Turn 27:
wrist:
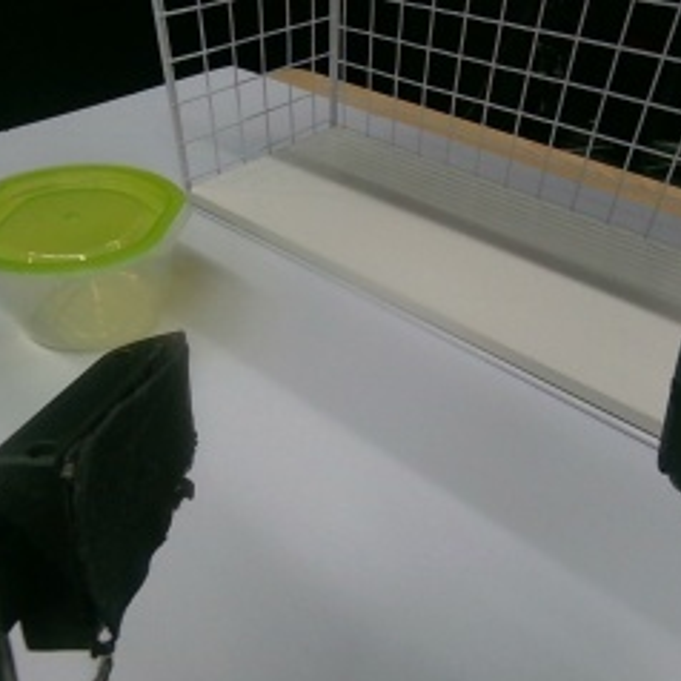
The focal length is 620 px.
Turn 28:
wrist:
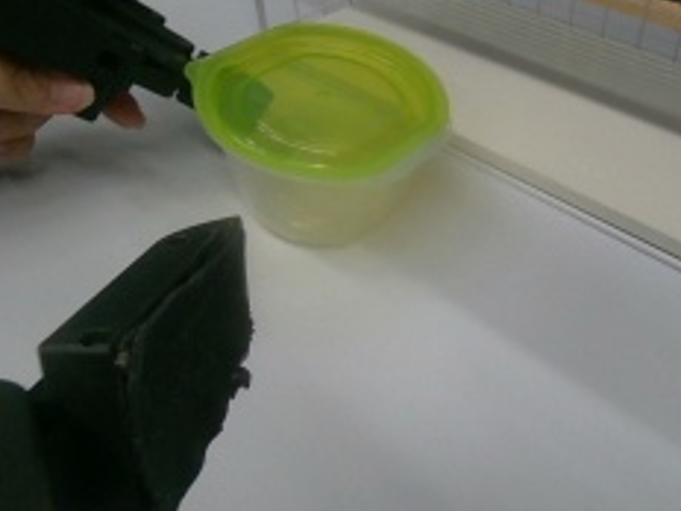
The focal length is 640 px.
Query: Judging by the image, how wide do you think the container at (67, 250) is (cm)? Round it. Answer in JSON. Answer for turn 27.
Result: {"value_cm": 10}
